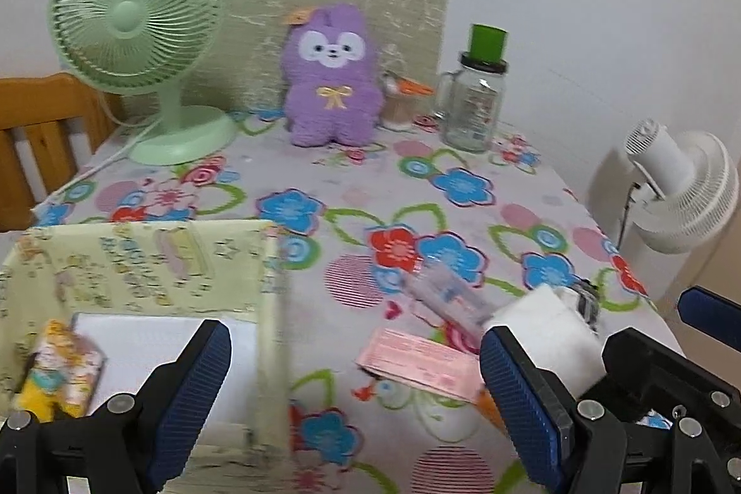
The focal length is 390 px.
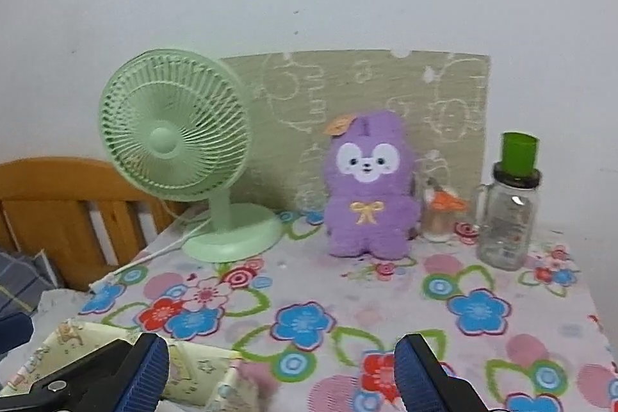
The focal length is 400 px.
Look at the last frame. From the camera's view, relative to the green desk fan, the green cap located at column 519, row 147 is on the right.
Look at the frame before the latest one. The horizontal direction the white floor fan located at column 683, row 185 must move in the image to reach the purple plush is left.
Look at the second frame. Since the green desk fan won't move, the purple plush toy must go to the left in the image to meet it.
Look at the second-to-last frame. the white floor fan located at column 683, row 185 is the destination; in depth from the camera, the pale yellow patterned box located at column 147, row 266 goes farther
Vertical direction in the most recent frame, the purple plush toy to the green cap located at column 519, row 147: up.
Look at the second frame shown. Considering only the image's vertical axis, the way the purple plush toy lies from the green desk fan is down.
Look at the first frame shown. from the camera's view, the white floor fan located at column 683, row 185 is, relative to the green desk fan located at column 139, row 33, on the right.
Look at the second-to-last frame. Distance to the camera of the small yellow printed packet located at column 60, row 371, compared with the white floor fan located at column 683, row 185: closer.
